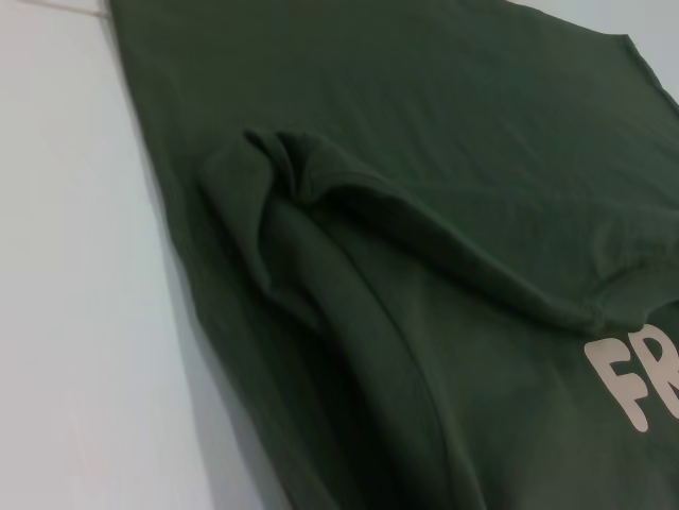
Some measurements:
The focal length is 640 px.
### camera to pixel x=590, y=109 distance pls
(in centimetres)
roughly 49.0 cm

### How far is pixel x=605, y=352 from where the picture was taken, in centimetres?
roughly 31.5 cm

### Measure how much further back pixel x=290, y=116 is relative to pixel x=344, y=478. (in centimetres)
roughly 9.7 cm

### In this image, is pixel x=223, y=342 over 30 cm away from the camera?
no

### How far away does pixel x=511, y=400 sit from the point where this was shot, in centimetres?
roughly 26.3 cm

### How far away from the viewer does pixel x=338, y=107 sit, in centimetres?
roughly 33.2 cm

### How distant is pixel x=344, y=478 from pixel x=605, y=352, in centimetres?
roughly 16.7 cm

